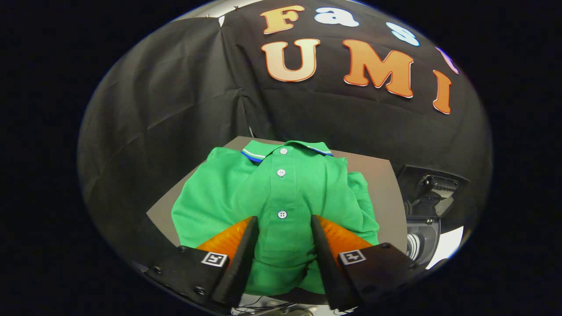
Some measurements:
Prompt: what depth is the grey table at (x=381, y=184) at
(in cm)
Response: 20.6 centimeters.

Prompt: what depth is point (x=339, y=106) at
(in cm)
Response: 70.2 centimeters.

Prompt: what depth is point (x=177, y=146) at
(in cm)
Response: 65.2 centimeters.

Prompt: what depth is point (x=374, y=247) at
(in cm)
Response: 6.4 centimeters.

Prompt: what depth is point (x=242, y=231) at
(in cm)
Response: 10.9 centimeters.

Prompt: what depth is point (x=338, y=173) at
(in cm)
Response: 16.3 centimeters.

